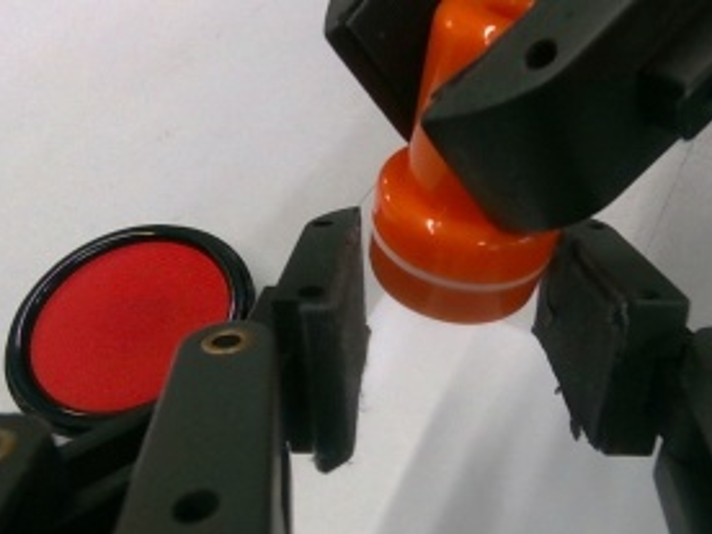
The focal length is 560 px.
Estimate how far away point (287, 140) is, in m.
0.212
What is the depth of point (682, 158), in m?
0.201
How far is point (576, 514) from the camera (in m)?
0.137
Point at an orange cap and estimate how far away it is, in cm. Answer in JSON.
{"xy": [457, 267], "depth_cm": 7.1}
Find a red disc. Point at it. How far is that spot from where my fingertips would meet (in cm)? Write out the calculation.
Where the fingertips would meet: pixel (440, 285), depth: about 10.8 cm
Red disc: pixel (143, 295), depth: about 16.2 cm
Ahead = object depth - fingertip depth = 16.2 - 10.8 = 5.4 cm
Right of the fingertips: about -8.4 cm
Down from the fingertips: about 0.0 cm
Straight-line distance = sqrt(ahead^2 + right^2 + down^2) = sqrt(5.4^2 + (-8.4)^2 + 0.0^2) = 10.0 cm
